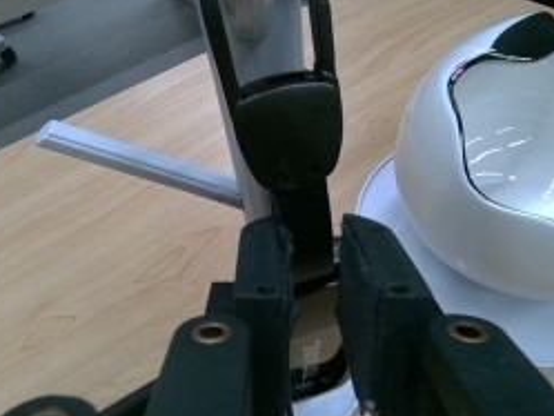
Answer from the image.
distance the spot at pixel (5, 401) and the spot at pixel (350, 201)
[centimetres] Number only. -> 22.5
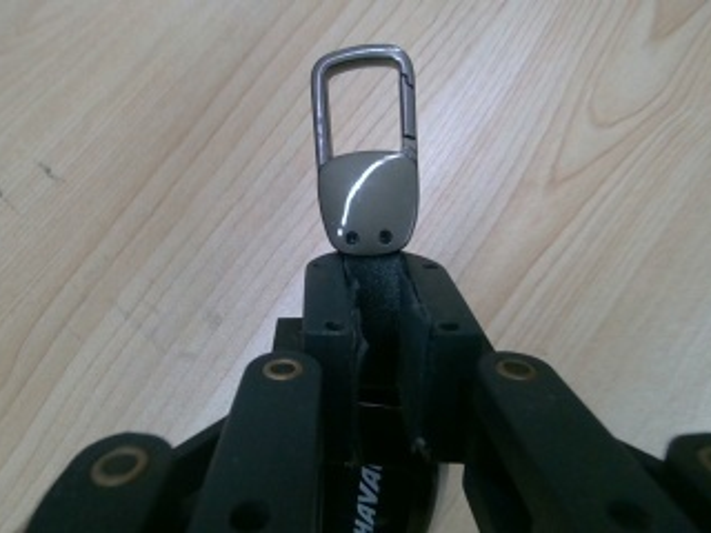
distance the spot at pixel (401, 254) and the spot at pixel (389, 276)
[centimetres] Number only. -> 0.9
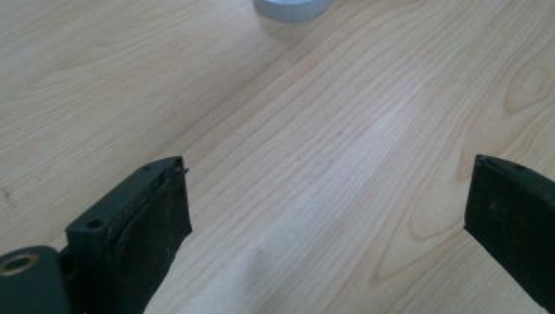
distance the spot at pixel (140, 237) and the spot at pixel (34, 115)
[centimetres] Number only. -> 18.8
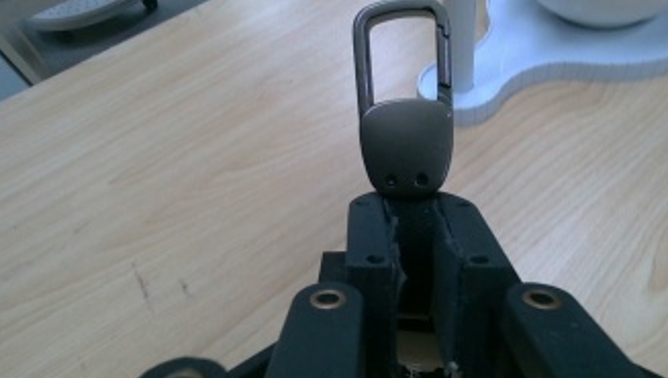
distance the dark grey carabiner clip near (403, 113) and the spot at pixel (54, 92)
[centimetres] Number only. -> 41.4
